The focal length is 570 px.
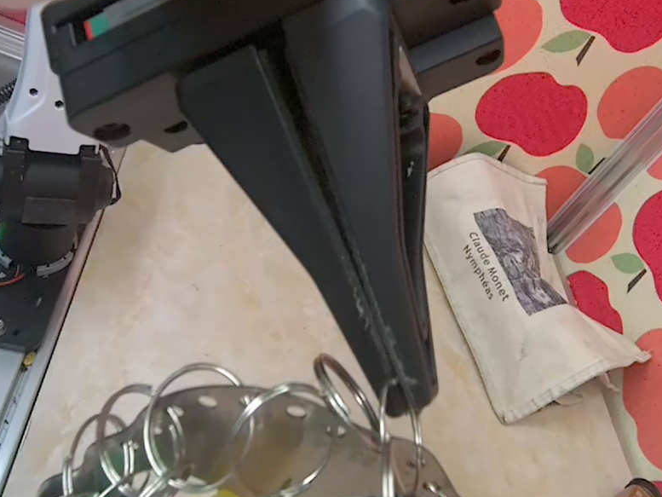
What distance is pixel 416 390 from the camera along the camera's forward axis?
121 mm

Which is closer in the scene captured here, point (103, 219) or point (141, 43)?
point (141, 43)

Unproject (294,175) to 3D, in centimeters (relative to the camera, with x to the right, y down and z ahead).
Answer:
(-0.7, -1.5, 11.8)

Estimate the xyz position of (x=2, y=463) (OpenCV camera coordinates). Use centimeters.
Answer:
(-24.6, 15.0, 47.8)

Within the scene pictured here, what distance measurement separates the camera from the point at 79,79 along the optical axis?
5.04 inches

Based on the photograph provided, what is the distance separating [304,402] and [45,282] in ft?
1.681

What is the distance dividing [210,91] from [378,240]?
0.045 meters

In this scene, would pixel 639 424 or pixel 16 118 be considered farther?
pixel 639 424

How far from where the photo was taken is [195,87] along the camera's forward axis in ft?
0.394

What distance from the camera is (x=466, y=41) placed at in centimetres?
14.8

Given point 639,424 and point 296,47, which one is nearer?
point 296,47

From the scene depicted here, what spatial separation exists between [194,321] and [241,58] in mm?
525

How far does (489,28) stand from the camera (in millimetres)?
147

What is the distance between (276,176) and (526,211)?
0.858 m

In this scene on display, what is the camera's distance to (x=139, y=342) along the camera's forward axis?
1.899ft

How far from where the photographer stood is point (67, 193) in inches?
19.13

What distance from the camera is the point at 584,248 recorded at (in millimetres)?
972

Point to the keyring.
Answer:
[198,436]
